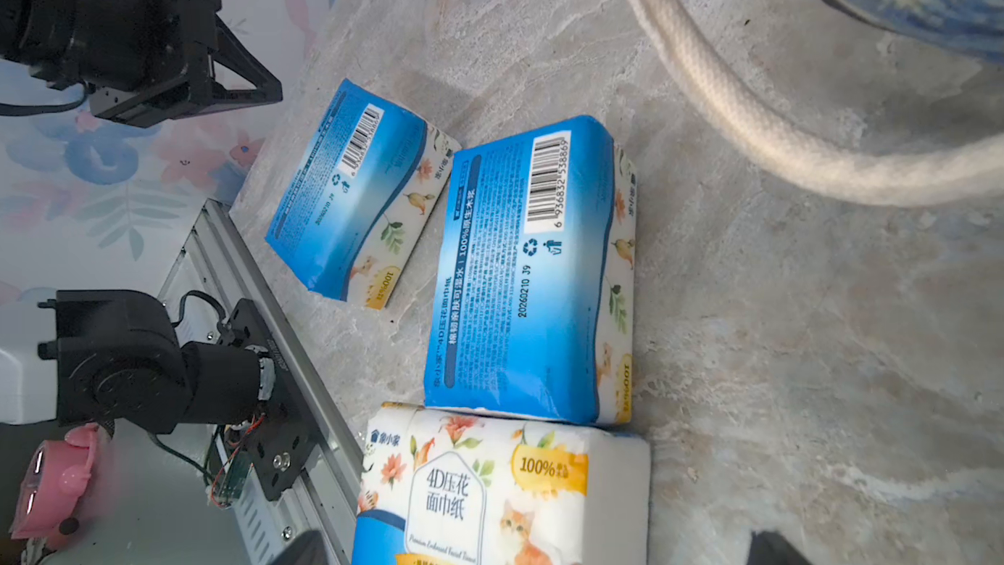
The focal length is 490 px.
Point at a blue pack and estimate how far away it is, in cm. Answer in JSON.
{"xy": [537, 261], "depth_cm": 22.8}
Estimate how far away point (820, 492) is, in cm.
20.2
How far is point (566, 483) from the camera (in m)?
0.195
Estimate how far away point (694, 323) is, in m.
0.247
